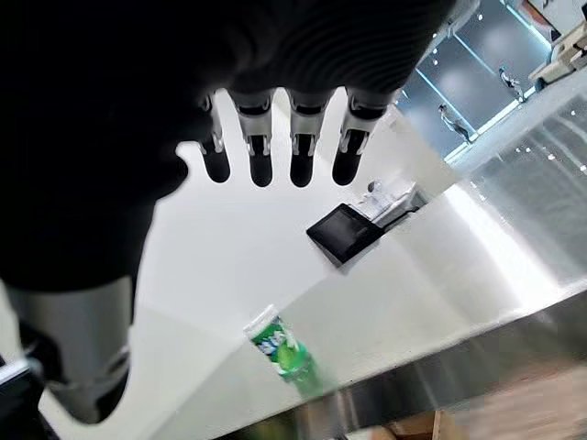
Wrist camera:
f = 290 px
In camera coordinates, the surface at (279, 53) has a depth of 66 millimetres.
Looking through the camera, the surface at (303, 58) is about 68 millimetres away.
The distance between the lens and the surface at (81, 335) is 62 millimetres.
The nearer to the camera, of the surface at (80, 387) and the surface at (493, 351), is the surface at (80, 387).
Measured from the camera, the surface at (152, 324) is 841 millimetres away.
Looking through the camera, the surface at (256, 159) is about 191 millimetres away.
